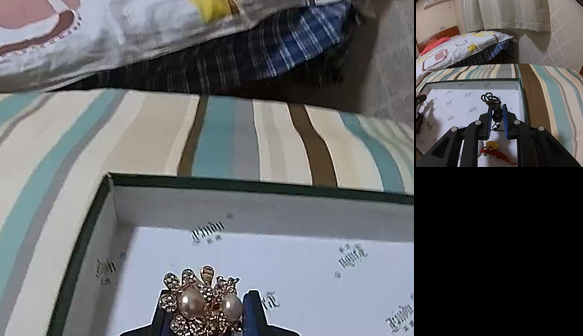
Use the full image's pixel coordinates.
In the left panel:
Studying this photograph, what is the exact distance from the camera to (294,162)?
23.1 centimetres

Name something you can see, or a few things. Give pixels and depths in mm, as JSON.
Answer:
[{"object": "patterned cover", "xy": [5, 11], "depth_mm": 418}, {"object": "white-lined box", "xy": [328, 202], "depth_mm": 169}]

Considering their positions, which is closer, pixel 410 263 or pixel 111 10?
pixel 410 263

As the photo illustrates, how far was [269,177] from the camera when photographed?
21.4 cm

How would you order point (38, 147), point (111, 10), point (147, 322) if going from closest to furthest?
1. point (147, 322)
2. point (38, 147)
3. point (111, 10)

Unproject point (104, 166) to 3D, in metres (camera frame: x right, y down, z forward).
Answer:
(-0.065, -0.002, 0.224)

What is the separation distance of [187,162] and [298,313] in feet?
0.375

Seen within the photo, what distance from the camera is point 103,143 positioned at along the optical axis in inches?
9.79

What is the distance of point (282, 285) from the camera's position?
162 mm

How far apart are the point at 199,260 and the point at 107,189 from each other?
5.6cm

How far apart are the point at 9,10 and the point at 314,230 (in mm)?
487

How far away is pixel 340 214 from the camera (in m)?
0.173

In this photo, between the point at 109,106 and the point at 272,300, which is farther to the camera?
the point at 109,106

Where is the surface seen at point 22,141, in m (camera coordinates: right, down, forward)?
(-0.138, -0.023, 0.248)

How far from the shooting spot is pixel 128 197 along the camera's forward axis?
6.77 inches

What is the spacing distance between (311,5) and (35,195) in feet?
2.115

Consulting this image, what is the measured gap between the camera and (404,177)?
225 mm

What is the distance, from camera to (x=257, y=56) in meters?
0.655
